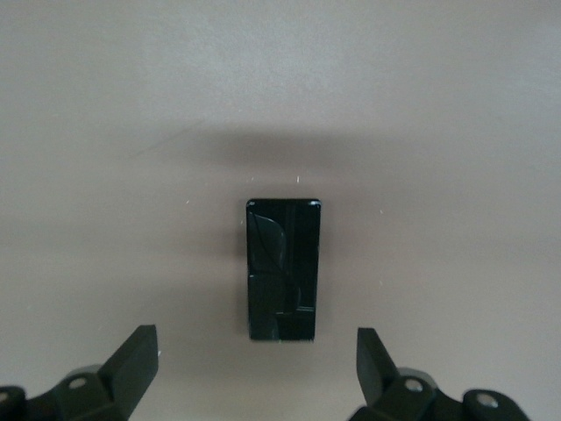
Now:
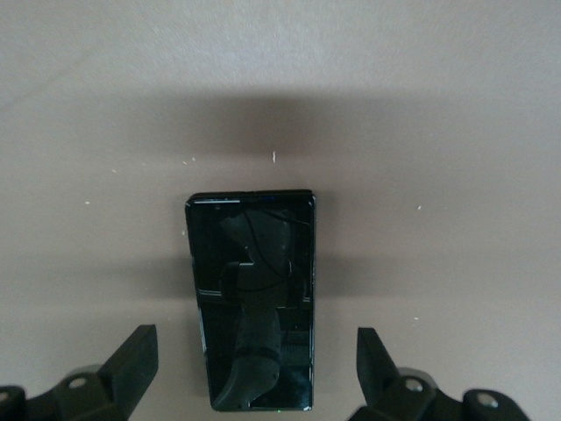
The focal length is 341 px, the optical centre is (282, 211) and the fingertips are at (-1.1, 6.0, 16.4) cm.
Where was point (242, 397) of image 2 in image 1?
[270, 331]
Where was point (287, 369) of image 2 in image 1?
[298, 315]
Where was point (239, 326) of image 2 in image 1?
[269, 283]
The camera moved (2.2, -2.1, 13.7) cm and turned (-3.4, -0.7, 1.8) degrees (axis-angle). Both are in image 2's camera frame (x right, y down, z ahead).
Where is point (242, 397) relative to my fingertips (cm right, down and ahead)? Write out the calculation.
Match in image 1: (270, 331)
Lens distortion: small
With the camera's turn undone = (270, 331) rotated by (3.4, 0.7, -1.8) degrees = (278, 309)
Disparity in y = 309 - 397 = -88 px
Pixels from centre = 309 - 211 = 98 px
Depth = (focal length · move down - pixels from centre · move ahead) / disparity = (341 · (-2.1) - 98 · 13.7) / (-88) = (-716.1 - 1342.6) / (-88) = -2058.7 / (-88) = 23.4 cm
Right of the camera = (x - centre x) · depth / focal length = (242 - 282) · 23.4 / 341 = -2.7 cm
Down from the camera = (y - centre y) · depth / focal length = (397 - 211) · 23.4 / 341 = 12.8 cm
From the fingertips = (right, down, depth) - fingertips = (-2.7, 12.8, 23.4) - (-1.1, 6.0, 16.4) = (-1.6, 6.8, 7.0) cm
Between the fingers? no
